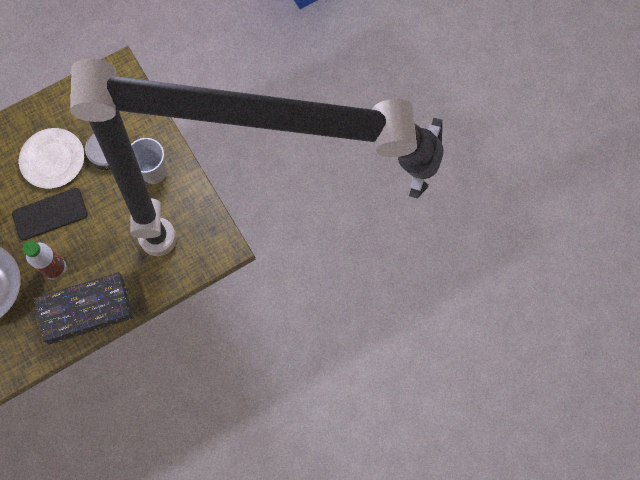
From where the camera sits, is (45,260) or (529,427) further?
(529,427)

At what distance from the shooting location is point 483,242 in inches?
103.59

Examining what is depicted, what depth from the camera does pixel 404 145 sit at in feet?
3.76

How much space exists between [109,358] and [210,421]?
0.37m

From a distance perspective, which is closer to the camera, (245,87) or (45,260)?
(45,260)

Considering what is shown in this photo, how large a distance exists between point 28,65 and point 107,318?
151.7cm

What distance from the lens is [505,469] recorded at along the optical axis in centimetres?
242.4

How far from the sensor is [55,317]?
5.386ft

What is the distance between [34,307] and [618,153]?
1.93 meters

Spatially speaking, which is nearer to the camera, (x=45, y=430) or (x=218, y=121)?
(x=218, y=121)

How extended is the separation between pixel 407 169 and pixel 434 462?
4.517ft

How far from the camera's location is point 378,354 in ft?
8.29

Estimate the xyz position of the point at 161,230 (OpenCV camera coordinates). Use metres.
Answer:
(-0.318, -0.019, 1.647)

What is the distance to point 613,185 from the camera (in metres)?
2.69

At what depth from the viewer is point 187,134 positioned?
2.75 m

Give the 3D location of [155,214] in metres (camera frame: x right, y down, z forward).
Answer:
(-0.315, -0.049, 1.573)

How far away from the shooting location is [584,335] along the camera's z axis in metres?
2.54

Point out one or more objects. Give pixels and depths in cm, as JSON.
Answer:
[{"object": "cup", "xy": [150, 159], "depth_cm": 176.8}, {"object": "plate", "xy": [51, 158], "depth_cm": 177.9}]
